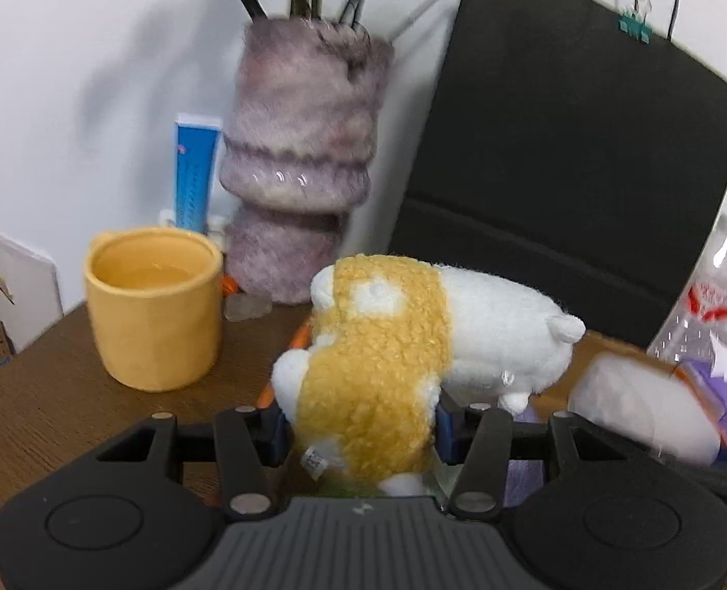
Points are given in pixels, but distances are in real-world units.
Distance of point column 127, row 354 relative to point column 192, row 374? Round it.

Best guess: 5 cm.

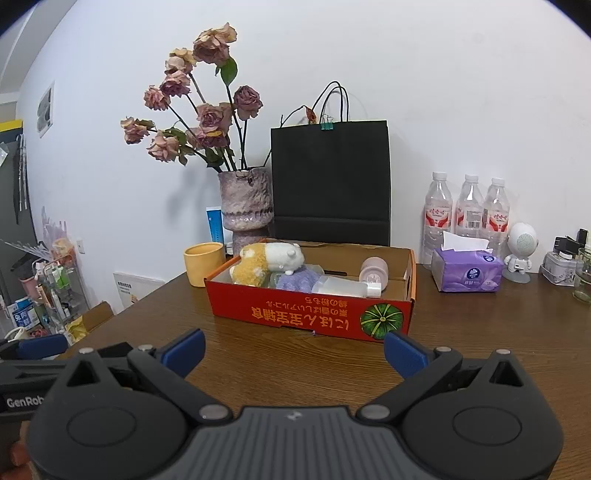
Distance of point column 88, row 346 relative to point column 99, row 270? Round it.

Best guess: 116 cm.

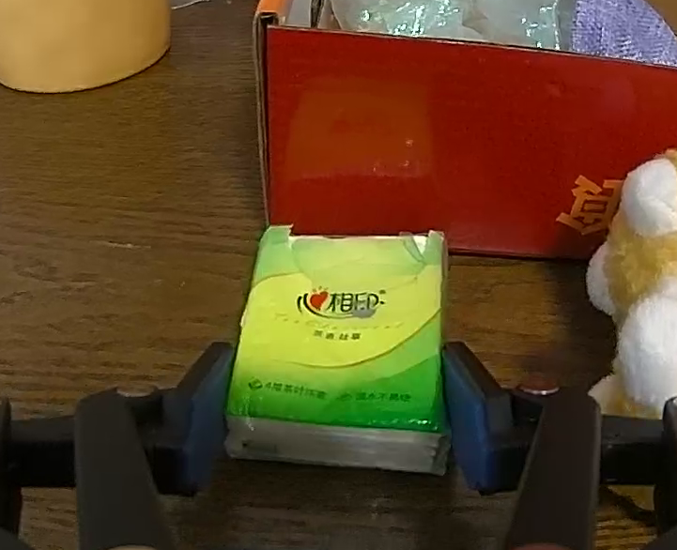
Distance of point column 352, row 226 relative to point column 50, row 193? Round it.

Best guess: 11 cm.

